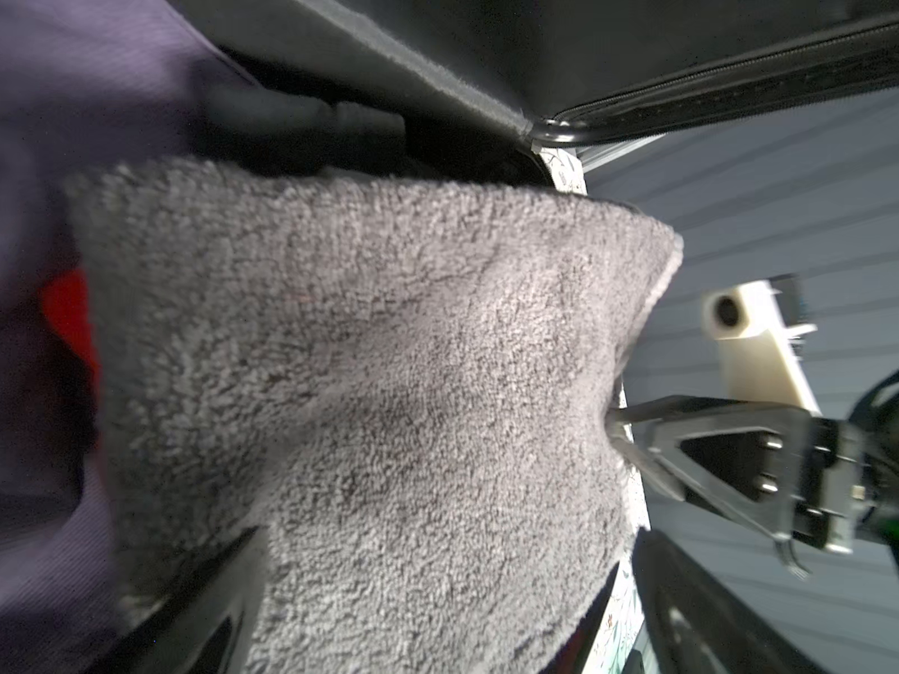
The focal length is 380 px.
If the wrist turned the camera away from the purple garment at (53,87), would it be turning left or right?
right
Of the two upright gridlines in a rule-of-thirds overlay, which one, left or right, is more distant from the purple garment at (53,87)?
right
